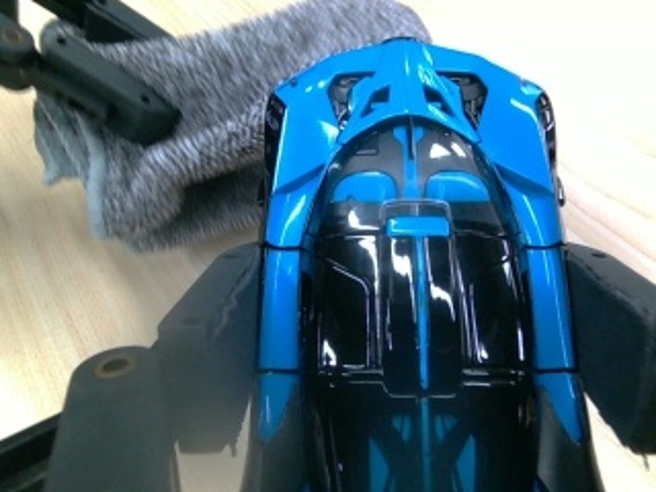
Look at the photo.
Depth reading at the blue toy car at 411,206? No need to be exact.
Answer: approximately 81 mm
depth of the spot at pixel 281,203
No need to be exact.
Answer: approximately 85 mm
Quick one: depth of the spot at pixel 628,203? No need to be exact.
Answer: approximately 187 mm
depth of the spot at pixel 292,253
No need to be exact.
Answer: approximately 82 mm
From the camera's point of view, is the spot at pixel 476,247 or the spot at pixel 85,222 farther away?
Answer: the spot at pixel 85,222
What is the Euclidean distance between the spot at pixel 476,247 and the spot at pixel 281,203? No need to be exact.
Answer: approximately 37 mm
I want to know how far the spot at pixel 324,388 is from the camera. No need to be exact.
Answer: approximately 78 mm
